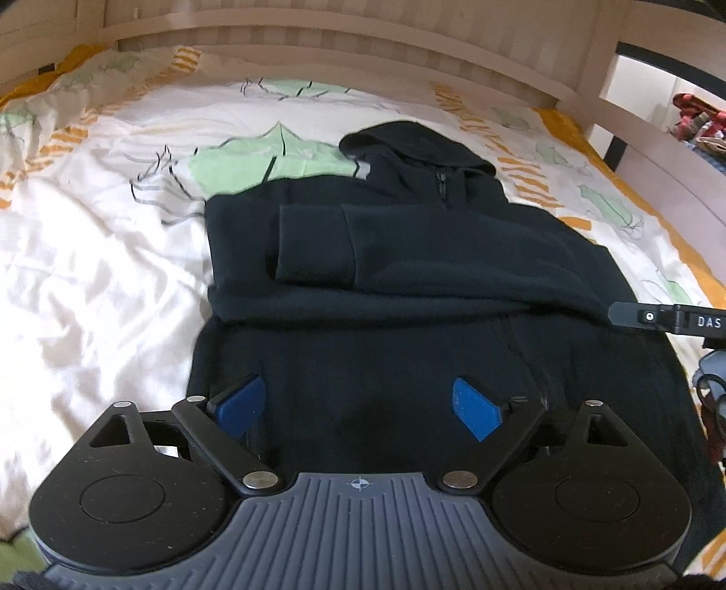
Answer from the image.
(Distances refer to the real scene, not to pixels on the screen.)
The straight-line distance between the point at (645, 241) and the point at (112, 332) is 80.3 cm.
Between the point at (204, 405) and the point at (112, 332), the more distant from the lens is the point at (112, 332).
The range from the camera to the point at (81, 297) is 18.6 cm.
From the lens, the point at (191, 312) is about 20.2 cm away.
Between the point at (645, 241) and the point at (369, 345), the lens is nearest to the point at (369, 345).
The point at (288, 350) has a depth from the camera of 19.6 cm.
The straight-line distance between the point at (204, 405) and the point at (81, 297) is 18.2 cm.
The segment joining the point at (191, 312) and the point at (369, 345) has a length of 11.8 cm.
